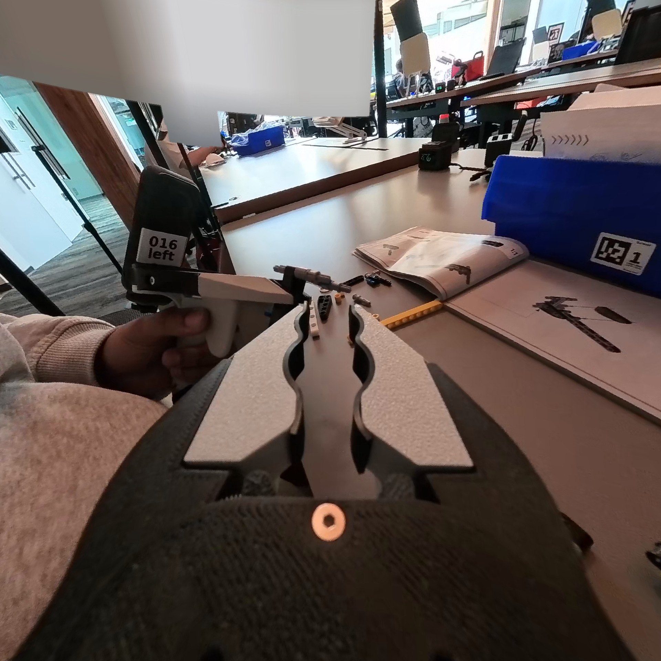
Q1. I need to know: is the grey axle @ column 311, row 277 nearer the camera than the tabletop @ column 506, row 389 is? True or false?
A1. true

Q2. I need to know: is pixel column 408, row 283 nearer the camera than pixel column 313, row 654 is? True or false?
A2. false

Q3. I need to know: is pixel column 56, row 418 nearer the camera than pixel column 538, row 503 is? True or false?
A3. false

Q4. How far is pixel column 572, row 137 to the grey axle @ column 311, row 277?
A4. approximately 27.3 centimetres

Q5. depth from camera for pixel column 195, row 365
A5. approximately 22.8 centimetres

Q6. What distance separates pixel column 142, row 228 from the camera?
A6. approximately 23.1 centimetres

